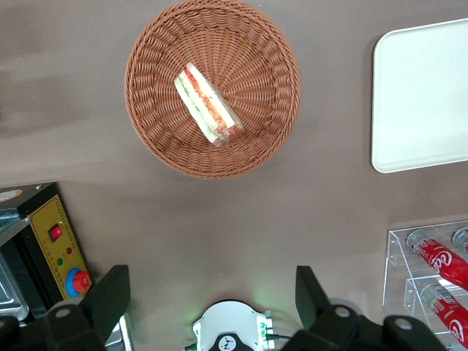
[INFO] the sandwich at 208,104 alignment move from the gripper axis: Left 3 cm and up 12 cm
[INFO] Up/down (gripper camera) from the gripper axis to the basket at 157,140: Up
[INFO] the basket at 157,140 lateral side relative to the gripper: Left
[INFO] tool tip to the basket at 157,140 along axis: 36 cm
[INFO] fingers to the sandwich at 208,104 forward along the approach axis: 29 cm
